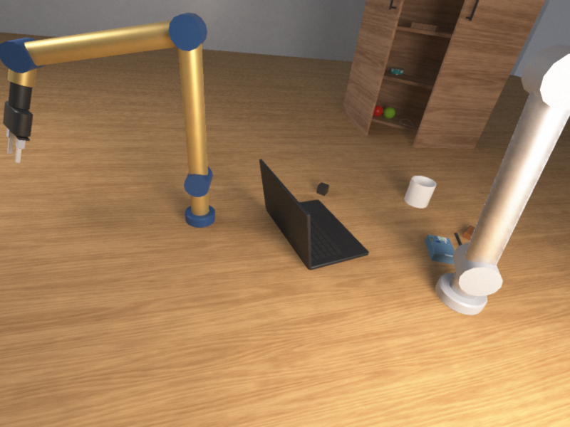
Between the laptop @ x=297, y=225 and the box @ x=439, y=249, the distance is 47.5 centimetres.
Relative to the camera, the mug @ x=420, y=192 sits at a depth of 121.6 centimetres.
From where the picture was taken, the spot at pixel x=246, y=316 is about 74.3 centimetres away.
